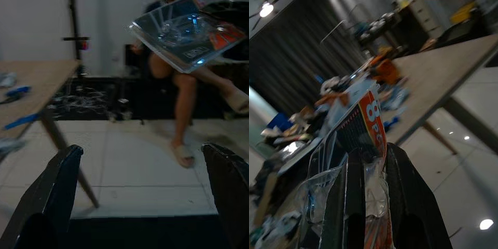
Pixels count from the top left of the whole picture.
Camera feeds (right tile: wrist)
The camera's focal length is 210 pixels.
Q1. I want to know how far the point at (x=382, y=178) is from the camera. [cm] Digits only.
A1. 10.3

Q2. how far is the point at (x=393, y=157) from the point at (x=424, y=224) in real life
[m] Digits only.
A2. 0.032

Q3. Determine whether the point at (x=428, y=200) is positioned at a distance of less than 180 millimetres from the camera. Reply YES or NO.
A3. YES

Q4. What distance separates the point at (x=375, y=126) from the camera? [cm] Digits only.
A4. 11.6

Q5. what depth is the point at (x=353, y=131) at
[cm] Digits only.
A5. 12.1

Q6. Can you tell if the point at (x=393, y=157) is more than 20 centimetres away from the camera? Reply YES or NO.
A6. NO

